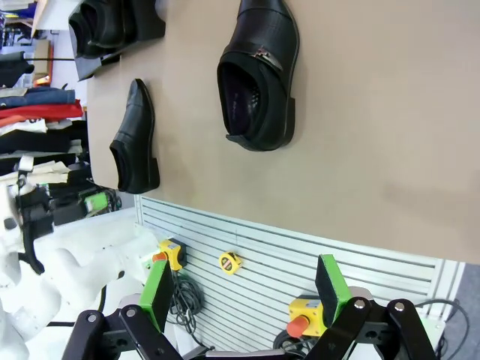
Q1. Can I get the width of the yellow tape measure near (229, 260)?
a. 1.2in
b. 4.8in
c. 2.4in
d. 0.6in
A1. c

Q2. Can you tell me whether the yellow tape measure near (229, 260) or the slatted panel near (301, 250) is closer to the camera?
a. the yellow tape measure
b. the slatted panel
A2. b

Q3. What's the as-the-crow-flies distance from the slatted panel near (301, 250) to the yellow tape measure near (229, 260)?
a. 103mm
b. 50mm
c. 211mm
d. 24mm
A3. c

